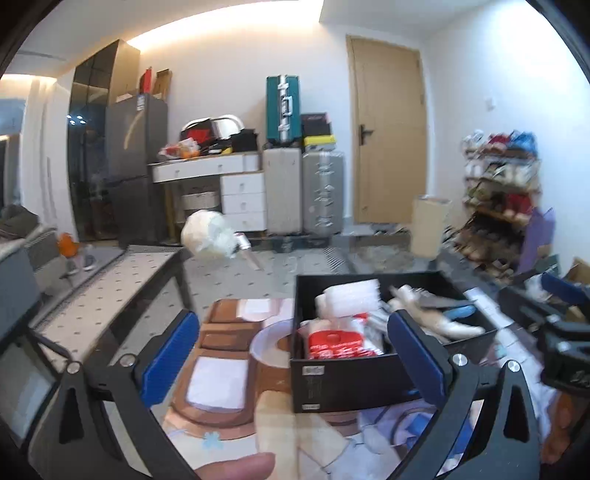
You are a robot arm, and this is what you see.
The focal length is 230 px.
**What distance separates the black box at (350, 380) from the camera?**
13.1 cm.

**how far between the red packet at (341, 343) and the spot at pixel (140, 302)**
34.4 cm.

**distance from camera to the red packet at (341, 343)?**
15.1 cm.

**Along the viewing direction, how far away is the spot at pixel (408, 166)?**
213.5 cm.

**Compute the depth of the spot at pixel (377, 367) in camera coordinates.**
12.6 cm.

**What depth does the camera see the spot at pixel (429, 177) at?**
215.3 cm.

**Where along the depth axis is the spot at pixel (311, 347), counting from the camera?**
15.2 cm.

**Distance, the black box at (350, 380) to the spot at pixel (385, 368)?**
2.5 cm.

